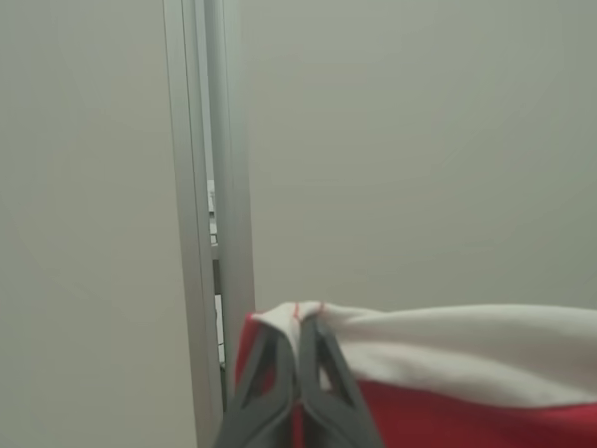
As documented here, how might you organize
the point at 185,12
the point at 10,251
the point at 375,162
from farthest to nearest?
the point at 375,162 → the point at 185,12 → the point at 10,251

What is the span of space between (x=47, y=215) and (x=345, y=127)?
1.051 feet

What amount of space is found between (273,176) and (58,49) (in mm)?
230

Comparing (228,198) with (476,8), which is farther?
(476,8)

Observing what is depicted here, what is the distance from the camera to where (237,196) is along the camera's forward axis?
0.52 m

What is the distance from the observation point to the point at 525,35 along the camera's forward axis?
65.5cm

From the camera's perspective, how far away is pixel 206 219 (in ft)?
1.69

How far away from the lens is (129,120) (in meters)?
0.49

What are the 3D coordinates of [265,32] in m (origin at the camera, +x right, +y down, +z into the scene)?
(-0.033, -0.193, 0.529)

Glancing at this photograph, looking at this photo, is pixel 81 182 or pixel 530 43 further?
pixel 530 43

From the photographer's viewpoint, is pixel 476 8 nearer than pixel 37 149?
No

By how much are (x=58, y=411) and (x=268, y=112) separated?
366 mm

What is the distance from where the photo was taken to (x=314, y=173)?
0.56 meters

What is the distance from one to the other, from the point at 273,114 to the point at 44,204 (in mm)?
242

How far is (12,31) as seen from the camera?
45.2 centimetres

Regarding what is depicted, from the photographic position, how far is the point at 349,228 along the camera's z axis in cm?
57.5

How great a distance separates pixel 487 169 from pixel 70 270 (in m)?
0.50

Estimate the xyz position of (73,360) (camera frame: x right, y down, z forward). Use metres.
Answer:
(-0.218, 0.131, 0.460)

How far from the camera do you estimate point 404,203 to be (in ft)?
1.97

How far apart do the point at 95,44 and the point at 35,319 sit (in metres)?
0.26

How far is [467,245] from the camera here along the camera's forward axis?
0.64 metres

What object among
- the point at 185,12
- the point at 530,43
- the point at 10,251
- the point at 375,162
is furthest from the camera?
the point at 530,43

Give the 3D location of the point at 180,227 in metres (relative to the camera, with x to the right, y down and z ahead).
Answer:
(-0.120, 0.004, 0.505)
